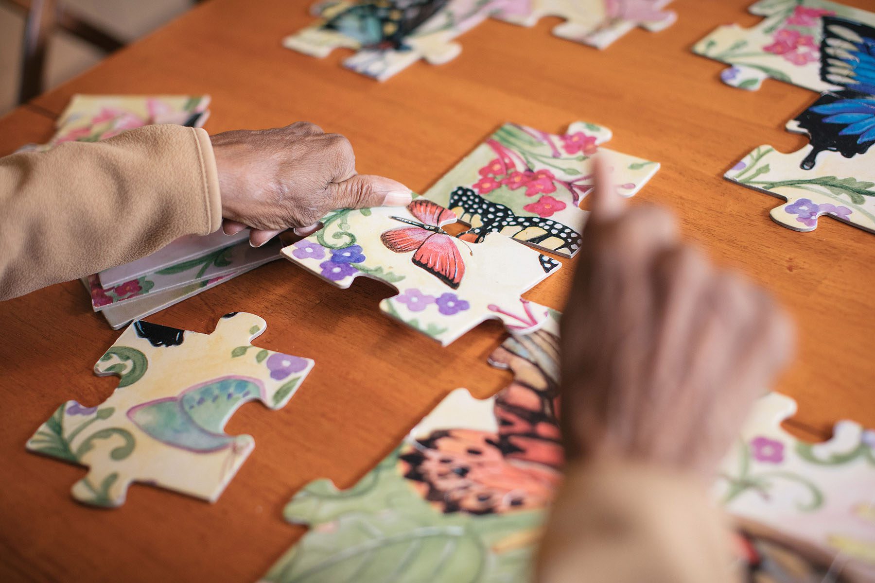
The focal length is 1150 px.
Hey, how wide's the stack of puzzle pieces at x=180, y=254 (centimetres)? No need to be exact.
Roughly 15 centimeters.

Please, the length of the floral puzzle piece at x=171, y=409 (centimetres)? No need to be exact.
Roughly 17 centimeters.

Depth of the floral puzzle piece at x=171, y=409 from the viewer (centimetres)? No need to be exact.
Roughly 69 centimeters.

